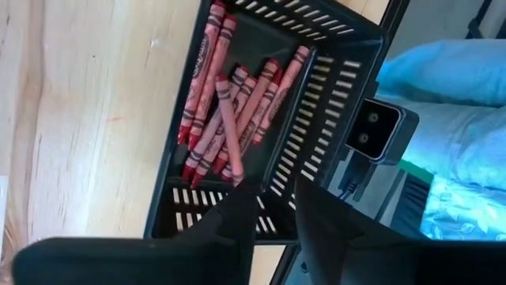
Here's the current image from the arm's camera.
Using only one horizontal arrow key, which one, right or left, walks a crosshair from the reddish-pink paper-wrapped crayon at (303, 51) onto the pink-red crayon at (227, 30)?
Left
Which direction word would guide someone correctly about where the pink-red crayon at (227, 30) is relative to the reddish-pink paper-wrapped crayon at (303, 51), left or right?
Left
